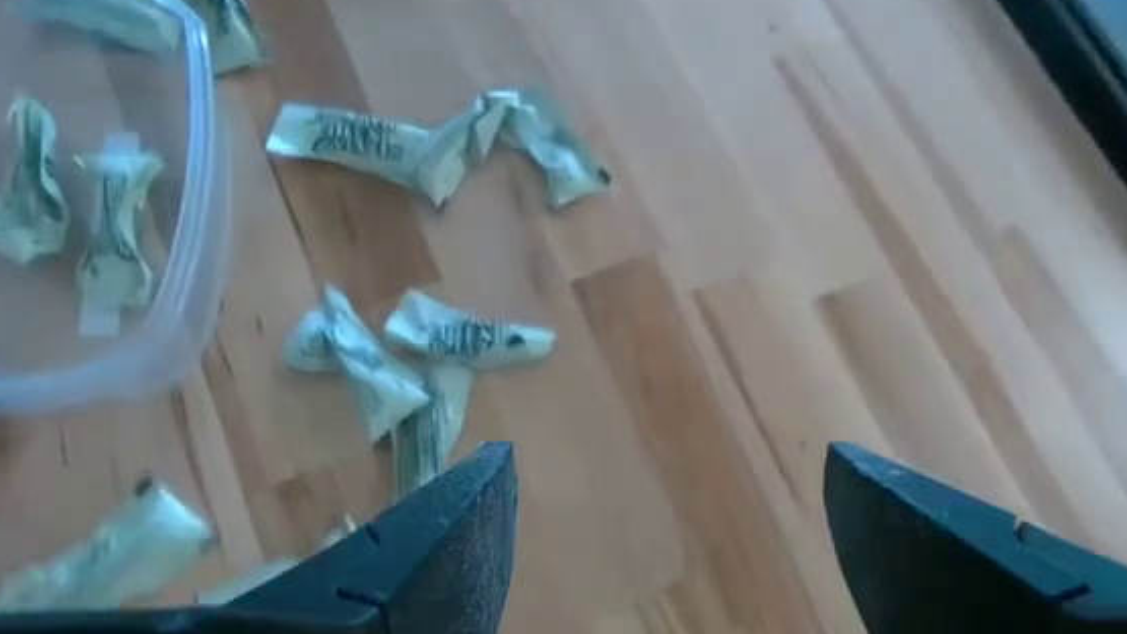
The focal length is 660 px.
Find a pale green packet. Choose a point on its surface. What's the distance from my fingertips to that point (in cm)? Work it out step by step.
Where the fingertips would meet: pixel (679, 466), depth ≈ 10.9 cm
Pale green packet: pixel (13, 226), depth ≈ 22.9 cm
Forward = object depth − fingertip depth = 22.9 − 10.9 = 12.0 cm
Right of the fingertips ≈ -22.2 cm
Down from the fingertips ≈ -6.3 cm
Total distance = √(forward² + right² + down²) = √(12.0² + (-22.2)² + (-6.3)²) = 26.0 cm
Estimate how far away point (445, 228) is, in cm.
25.8
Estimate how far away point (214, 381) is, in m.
0.23
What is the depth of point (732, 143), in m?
0.29
